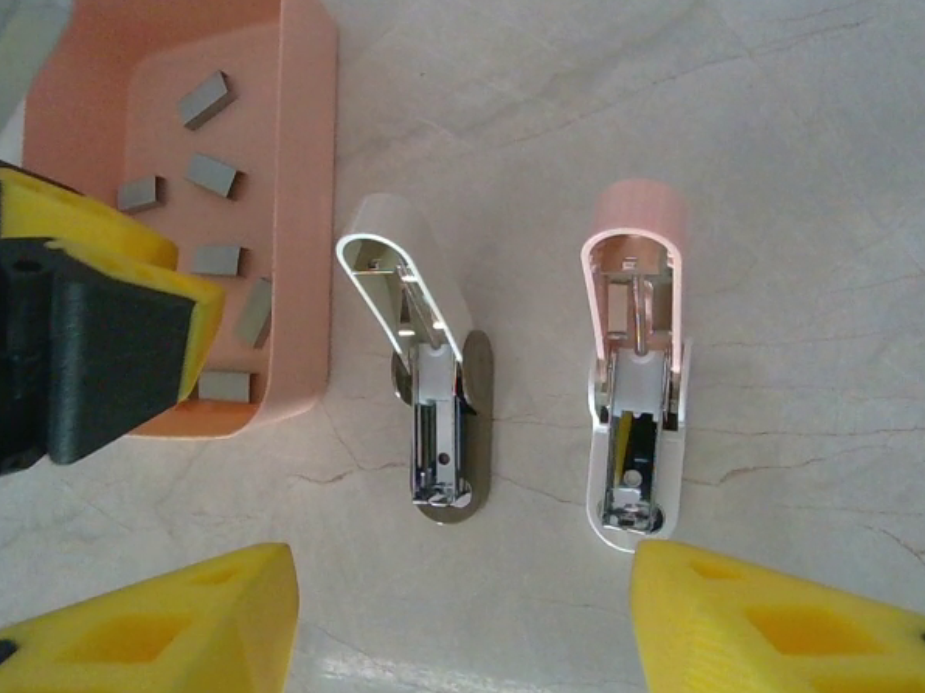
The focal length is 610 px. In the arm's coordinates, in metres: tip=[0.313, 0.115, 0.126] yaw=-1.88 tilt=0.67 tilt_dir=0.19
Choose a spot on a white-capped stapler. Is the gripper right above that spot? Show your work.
White-capped stapler: at (390, 258)
Going straight down, the gripper lands at: (582, 489)
Gap right in the image ≈ -0.039 m
Gap up in the image ≈ 0.065 m
Image right, in the arm's axes = (cos(yaw), sin(yaw)) = (cos(-1.88), sin(-1.88)) = (-0.304, -0.953)
Image up, in the arm's axes = (-sin(yaw), cos(yaw)) = (0.953, -0.304)
Move = gap right × image right + gap up × image up = -0.039 × (-0.304, -0.953) + 0.065 × (0.953, -0.304) = (0.074, 0.017) m
Target = tip + move = (0.313, 0.115) + (0.074, 0.017) = (0.387, 0.132) m
Distance to move = √(0.074² + 0.017²) = 0.076 m
Lined up (within 0.02 m)? 0.076 ≥ 0.02, so no
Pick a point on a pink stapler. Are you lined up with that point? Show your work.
Pink stapler: at (632, 258)
Going straight down, the gripper lands at: (582, 489)
Gap right in the image ≈ 0.023 m
Gap up in the image ≈ 0.058 m
Image right, in the arm's axes = (cos(yaw), sin(yaw)) = (cos(-1.88), sin(-1.88)) = (-0.304, -0.953)
Image up, in the arm's axes = (-sin(yaw), cos(yaw)) = (0.953, -0.304)
Move = gap right × image right + gap up × image up = 0.023 × (-0.304, -0.953) + 0.058 × (0.953, -0.304) = (0.048, -0.040) m
Target = tip + move = (0.313, 0.115) + (0.048, -0.040) = (0.361, 0.075) m
Distance to move = √(0.048² + (-0.040)²) = 0.062 m
Lined up (within 0.02 m)? 0.062 ≥ 0.02, so no
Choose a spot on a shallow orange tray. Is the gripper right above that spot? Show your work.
Shallow orange tray: at (149, 33)
Going straight down, the gripper lands at: (582, 489)
Gap right in the image ≈ -0.180 m
Gap up in the image ≈ 0.193 m
Image right, in the arm's axes = (cos(yaw), sin(yaw)) = (cos(-1.88), sin(-1.88)) = (-0.304, -0.953)
Image up, in the arm's axes = (-sin(yaw), cos(yaw)) = (0.953, -0.304)
Move = gap right × image right + gap up × image up = -0.180 × (-0.304, -0.953) + 0.193 × (0.953, -0.304) = (0.239, 0.113) m
Target = tip + move = (0.313, 0.115) + (0.239, 0.113) = (0.552, 0.228) m
Distance to move = √(0.239² + 0.113²) = 0.264 m
Lined up (within 0.02 m)? 0.264 ≥ 0.02, so no
